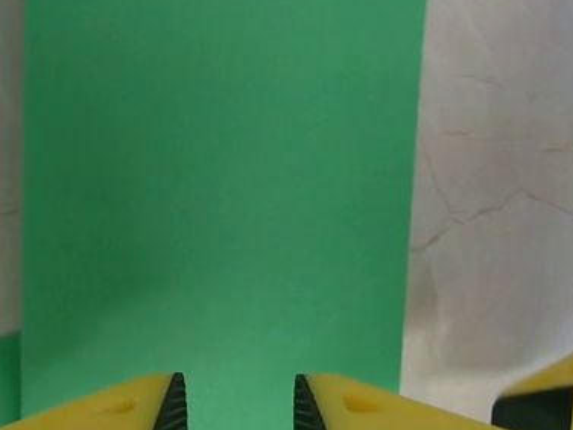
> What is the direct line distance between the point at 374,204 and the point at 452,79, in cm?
4.6 cm
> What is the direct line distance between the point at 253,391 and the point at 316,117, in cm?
6.7 cm
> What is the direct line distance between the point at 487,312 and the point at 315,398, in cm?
13.8 cm
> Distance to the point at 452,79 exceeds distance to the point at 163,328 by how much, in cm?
4.8 cm
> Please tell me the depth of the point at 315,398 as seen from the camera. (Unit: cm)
8.1 cm
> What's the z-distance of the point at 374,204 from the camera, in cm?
16.2 cm
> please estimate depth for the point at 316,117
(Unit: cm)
14.5 cm
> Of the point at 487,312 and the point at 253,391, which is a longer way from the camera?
The point at 487,312
